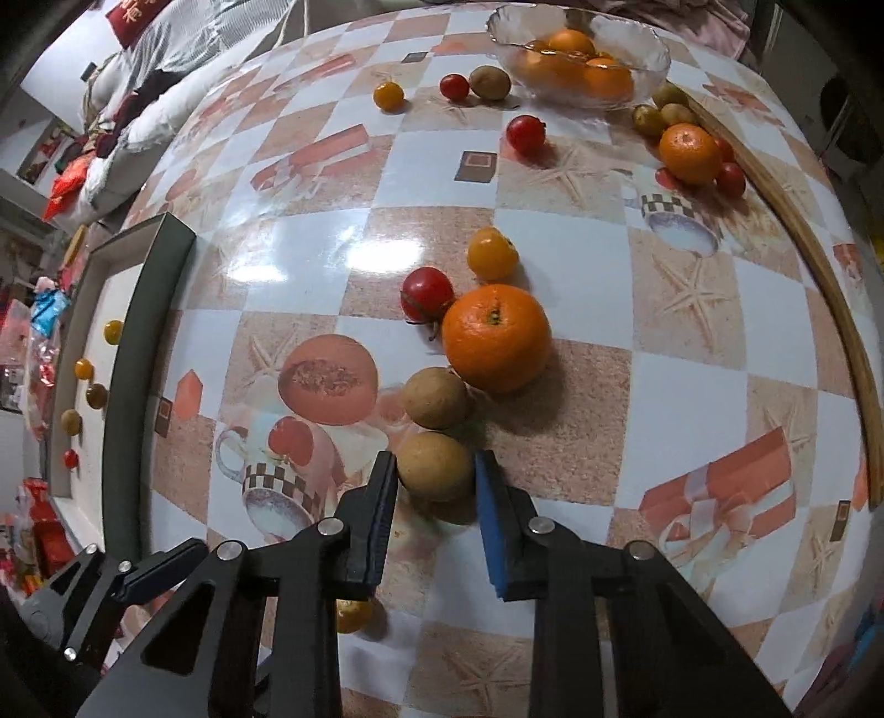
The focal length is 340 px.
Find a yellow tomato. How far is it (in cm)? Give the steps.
Position in the image: (491, 254)
Edges: (466, 254), (519, 254)
Span in pixels = 519 - 466 = 53 px
True span ≈ 2.1 cm
Depth = focal length · true span / span in pixels = 340 · 2.1 / 53 = 13.5 cm
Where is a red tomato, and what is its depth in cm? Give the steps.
Position in the image: (427, 292)
Edges: (427, 266), (427, 323)
Span in pixels = 323 - 266 = 57 px
True span ≈ 2.3 cm
Depth = focal length · true span / span in pixels = 340 · 2.3 / 57 = 13.7 cm
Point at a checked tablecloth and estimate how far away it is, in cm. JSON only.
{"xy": [442, 166], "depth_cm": 16.0}
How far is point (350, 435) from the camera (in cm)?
14.1
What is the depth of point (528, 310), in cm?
10.6
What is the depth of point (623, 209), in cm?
13.5
